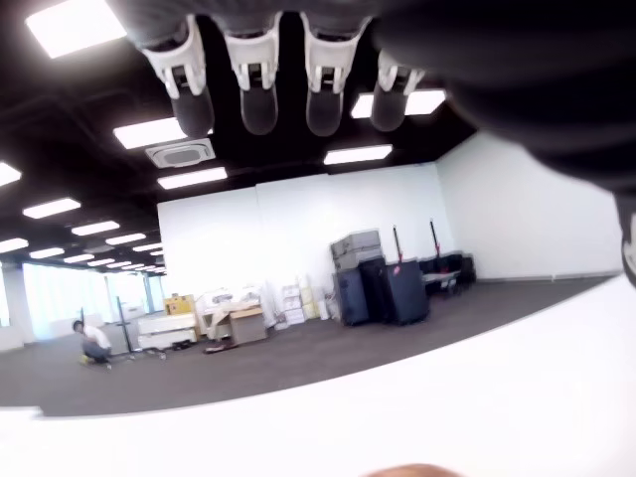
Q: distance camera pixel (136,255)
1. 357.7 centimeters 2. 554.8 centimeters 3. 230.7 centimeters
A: 2
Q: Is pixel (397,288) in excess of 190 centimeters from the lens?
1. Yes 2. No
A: 1
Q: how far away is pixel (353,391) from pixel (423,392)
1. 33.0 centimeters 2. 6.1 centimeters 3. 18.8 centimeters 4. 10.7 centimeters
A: 4
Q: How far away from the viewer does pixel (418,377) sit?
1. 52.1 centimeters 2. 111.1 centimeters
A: 1
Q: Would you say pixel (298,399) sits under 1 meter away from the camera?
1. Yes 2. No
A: 1
